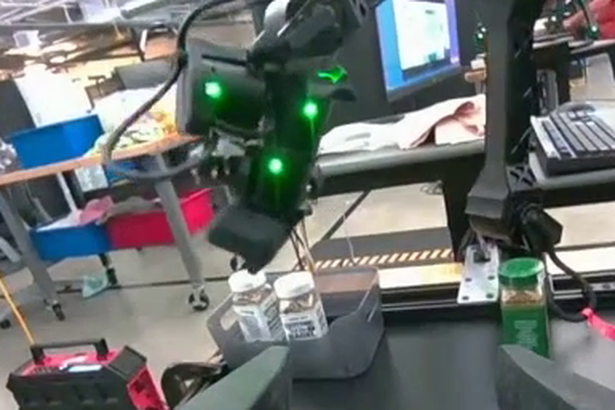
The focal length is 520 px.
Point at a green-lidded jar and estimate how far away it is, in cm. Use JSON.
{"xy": [523, 270], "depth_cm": 50.2}
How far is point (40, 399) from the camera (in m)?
1.937
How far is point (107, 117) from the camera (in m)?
3.000
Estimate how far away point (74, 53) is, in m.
4.920
